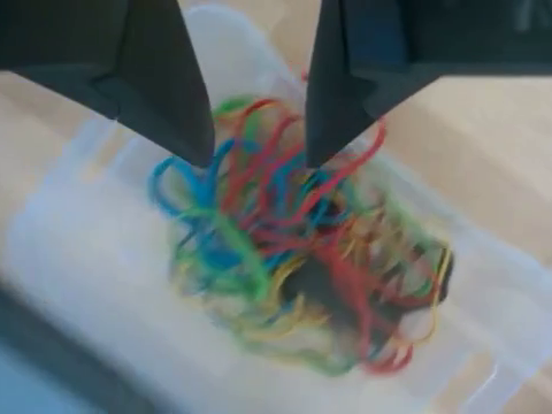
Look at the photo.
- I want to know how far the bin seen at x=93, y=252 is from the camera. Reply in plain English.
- It's about 0.239 meters away.
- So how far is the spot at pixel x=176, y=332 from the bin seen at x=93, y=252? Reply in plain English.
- My estimate is 0.072 meters.
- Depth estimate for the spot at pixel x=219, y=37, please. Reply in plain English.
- I'd say 0.219 meters.
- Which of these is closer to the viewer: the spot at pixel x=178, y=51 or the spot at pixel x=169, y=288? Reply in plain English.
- The spot at pixel x=178, y=51 is the nearer one.
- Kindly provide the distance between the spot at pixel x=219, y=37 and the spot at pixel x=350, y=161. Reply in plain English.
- About 0.105 meters.
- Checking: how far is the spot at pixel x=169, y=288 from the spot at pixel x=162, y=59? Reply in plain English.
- It's about 0.183 meters.
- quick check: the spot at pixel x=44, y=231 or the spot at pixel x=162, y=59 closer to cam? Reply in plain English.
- The spot at pixel x=162, y=59.
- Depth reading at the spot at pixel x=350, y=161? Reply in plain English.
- About 0.206 meters from the camera.
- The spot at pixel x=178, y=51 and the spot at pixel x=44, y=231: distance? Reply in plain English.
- Straight line: 0.206 meters.
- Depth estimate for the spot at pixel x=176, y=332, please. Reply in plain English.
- Depth: 0.238 meters.
